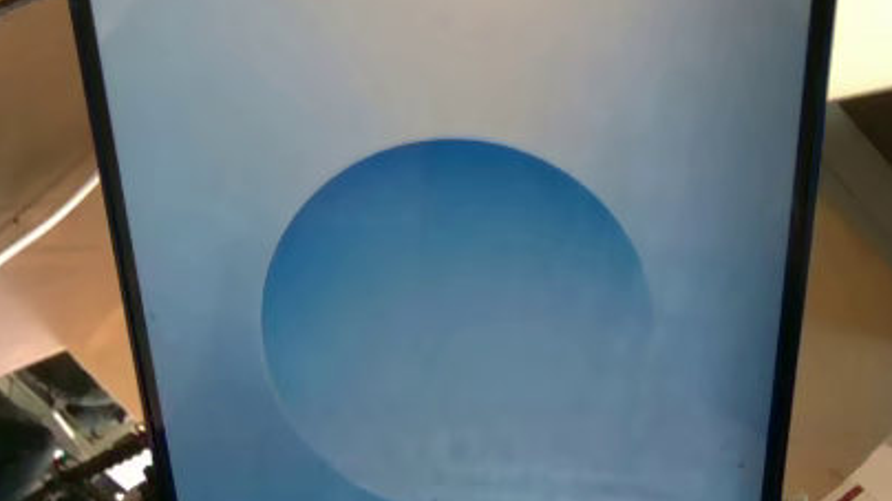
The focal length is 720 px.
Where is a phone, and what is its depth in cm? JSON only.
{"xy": [455, 93], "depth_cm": 7.3}
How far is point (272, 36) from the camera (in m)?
0.07
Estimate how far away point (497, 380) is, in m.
0.08
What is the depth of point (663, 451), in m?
0.09
